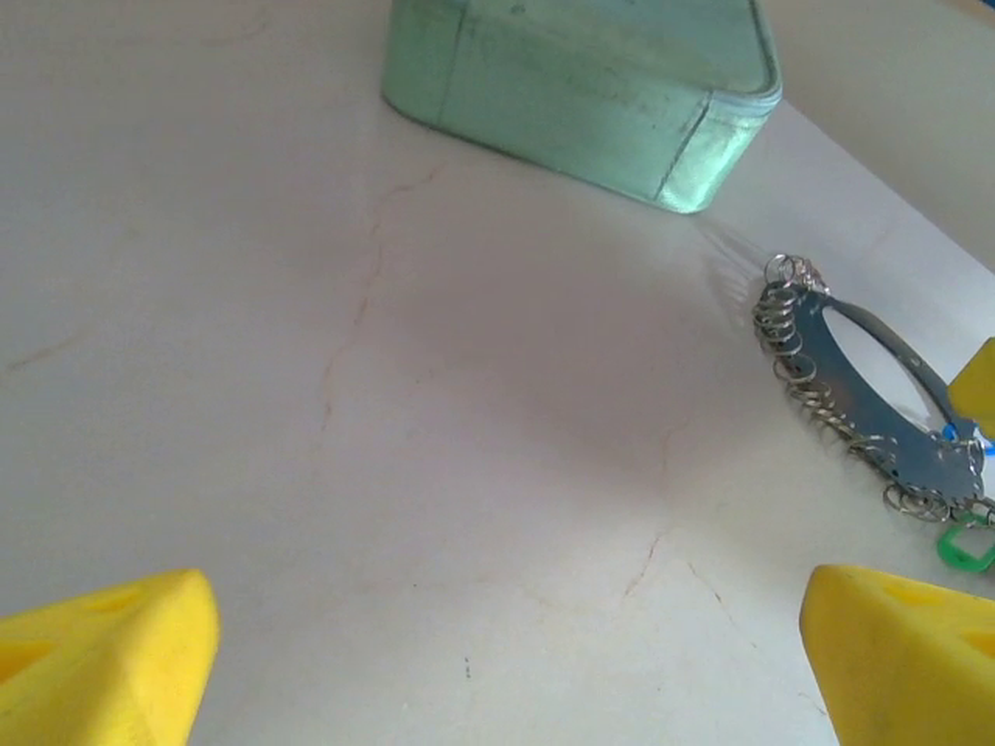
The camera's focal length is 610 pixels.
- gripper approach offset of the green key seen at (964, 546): 0.181 m
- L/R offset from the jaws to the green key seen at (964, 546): 0.243 m to the right
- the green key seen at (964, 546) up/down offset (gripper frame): 0.150 m down
